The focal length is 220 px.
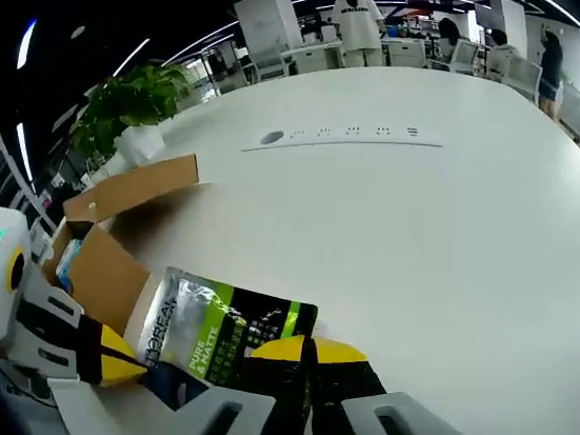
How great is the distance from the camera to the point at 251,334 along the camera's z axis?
0.13m

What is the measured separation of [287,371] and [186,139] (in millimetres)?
605

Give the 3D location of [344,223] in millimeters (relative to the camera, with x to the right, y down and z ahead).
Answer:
(46, 5, 184)

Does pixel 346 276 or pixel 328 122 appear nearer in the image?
pixel 346 276

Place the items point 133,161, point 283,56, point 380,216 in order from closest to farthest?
1. point 380,216
2. point 133,161
3. point 283,56

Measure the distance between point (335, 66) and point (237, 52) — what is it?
3515mm

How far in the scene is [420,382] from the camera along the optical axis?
85mm

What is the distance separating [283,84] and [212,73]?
19.920 feet

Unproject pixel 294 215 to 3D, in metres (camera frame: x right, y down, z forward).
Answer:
(0.004, -0.002, 0.208)

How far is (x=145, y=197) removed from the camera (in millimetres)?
211

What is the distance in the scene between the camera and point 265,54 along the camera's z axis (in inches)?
98.38

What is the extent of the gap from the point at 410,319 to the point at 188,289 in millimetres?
169

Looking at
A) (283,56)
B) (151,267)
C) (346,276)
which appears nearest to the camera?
(346,276)

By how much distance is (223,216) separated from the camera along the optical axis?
24.1 centimetres

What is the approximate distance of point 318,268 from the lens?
6.39 inches

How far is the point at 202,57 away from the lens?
4.81 meters

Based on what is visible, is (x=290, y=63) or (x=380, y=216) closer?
(x=380, y=216)

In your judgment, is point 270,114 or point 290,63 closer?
point 270,114

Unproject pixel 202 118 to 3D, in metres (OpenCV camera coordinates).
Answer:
(-0.297, -0.336, 0.657)

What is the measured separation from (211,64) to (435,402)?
6946 mm

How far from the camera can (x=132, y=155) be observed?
0.51 meters

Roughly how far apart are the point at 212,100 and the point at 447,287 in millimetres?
1114

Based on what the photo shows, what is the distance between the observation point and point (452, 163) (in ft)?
0.64
